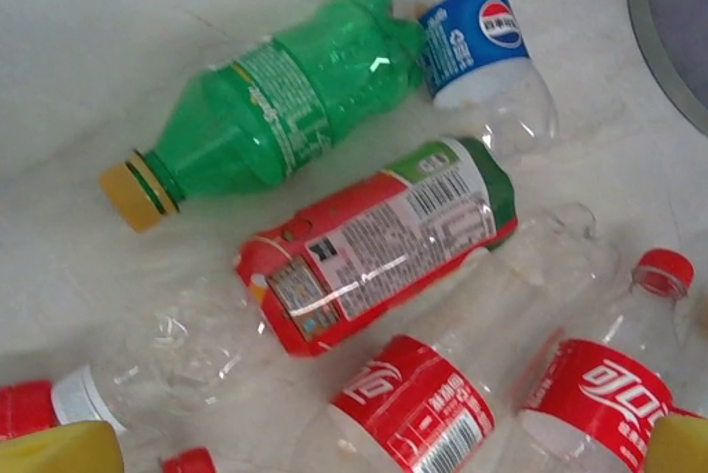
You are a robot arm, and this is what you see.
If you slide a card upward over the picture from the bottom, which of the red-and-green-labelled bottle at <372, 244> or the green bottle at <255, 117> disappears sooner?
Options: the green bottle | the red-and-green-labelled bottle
the red-and-green-labelled bottle
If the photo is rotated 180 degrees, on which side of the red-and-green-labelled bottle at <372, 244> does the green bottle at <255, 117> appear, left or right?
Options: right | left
right
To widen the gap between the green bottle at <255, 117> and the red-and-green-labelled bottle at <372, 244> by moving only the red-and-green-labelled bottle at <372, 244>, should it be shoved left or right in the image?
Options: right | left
right
